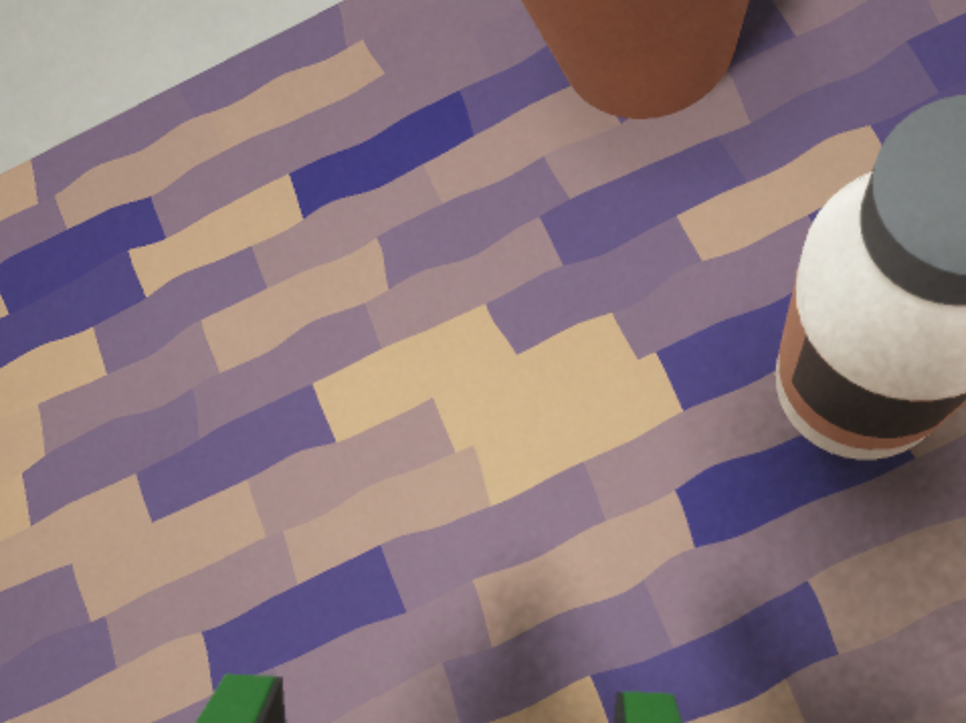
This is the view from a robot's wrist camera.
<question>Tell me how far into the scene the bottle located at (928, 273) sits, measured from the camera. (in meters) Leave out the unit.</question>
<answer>0.134</answer>
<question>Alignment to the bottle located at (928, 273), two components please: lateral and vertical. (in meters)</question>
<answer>0.070 to the right, then 0.052 up</answer>
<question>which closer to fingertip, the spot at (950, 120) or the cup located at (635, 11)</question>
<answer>spot at (950, 120)</answer>
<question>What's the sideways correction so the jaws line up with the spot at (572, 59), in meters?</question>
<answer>0.019 to the right</answer>
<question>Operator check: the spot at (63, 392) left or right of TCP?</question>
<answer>left</answer>
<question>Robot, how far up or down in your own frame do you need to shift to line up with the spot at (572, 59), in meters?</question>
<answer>0.080 up</answer>
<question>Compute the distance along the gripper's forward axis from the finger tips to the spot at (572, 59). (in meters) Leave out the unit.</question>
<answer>0.168</answer>
